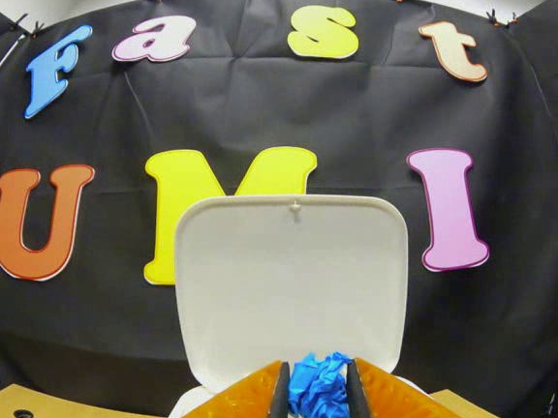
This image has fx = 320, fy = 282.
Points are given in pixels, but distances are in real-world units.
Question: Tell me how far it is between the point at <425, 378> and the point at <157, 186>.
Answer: 770 mm

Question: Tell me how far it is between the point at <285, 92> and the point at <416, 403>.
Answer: 679 mm

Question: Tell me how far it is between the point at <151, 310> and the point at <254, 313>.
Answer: 384 mm

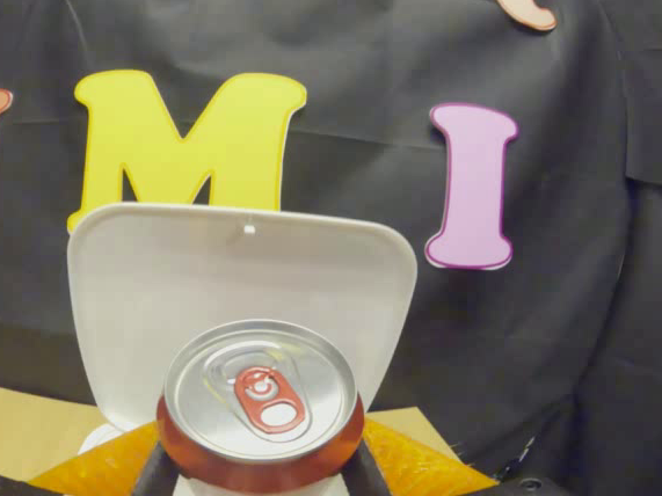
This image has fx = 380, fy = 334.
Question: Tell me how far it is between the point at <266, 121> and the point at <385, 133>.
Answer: 180 mm

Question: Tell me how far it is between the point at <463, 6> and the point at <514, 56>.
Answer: 140 mm

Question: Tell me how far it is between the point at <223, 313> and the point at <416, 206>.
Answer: 441 mm

